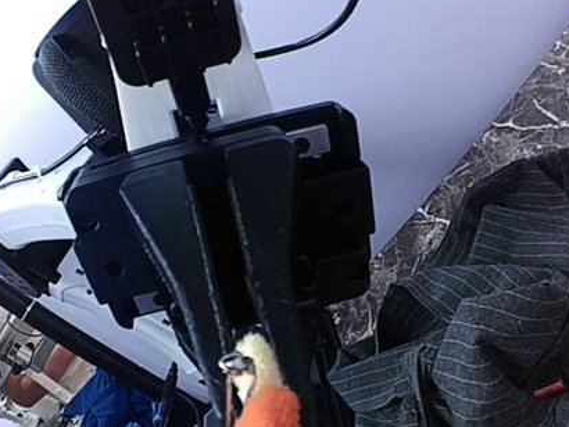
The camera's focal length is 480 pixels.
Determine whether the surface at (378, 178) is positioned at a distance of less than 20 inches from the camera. No.
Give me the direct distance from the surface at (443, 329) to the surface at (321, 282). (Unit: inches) 9.0 inches or so.
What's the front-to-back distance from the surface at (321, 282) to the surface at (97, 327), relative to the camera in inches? Close to 21.9 inches.
